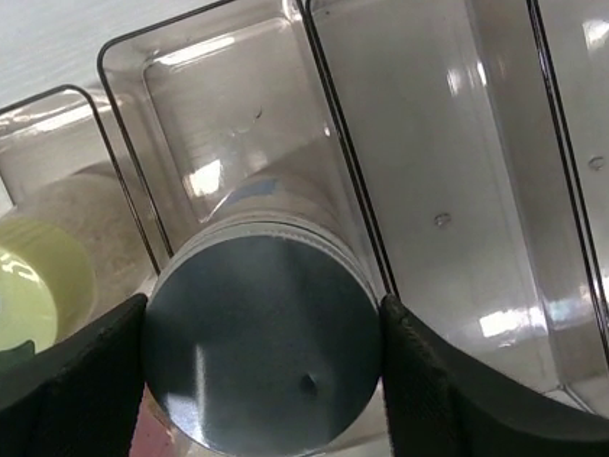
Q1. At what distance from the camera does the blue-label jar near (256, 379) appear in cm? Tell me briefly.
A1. It's about 13.3 centimetres away.

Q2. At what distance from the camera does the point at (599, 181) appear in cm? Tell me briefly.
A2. It's about 28.2 centimetres away.

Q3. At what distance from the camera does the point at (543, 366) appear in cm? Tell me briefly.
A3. It's about 30.1 centimetres away.

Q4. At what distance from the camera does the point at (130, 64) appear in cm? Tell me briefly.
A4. It's about 26.2 centimetres away.

